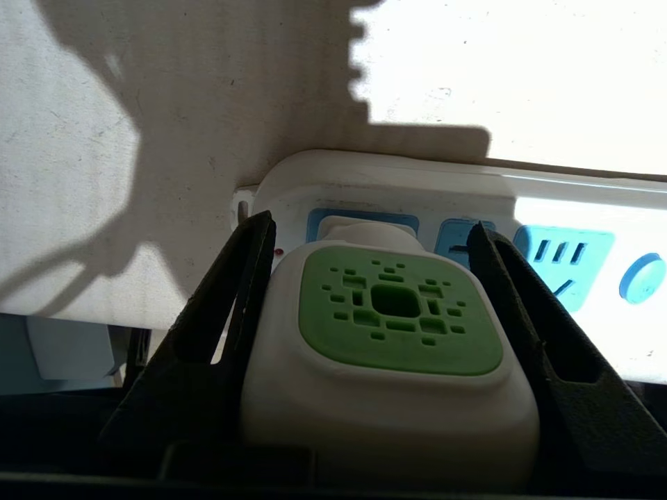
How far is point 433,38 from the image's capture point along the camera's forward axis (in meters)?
0.142

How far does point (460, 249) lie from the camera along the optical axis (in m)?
0.151

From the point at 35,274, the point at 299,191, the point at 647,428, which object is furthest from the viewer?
the point at 35,274

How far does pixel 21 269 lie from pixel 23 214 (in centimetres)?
2.8

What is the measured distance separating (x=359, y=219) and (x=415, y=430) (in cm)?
7.7

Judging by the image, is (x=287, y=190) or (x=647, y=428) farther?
(x=287, y=190)

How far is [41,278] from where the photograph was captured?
0.191 metres

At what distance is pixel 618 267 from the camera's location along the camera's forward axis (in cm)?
16.1

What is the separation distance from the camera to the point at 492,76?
0.148 metres

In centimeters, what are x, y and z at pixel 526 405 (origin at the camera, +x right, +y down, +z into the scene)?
(3.2, 2.6, 7.5)

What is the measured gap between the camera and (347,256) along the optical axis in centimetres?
9.6

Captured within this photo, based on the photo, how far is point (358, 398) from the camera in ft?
0.236

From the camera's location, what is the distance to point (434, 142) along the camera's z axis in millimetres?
160

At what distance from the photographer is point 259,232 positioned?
0.118 m

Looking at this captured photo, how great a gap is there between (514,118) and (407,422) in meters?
0.124

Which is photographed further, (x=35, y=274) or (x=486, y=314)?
(x=35, y=274)

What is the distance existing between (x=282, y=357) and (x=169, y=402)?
0.063 ft

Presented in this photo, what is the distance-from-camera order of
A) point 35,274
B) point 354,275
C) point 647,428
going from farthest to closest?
point 35,274 > point 354,275 > point 647,428

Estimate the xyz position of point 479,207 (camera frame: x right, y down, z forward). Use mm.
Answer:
(48, -14, 147)

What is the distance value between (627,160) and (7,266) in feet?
0.820

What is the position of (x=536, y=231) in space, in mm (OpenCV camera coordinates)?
(69, -6, 153)

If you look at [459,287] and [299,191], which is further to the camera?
[299,191]
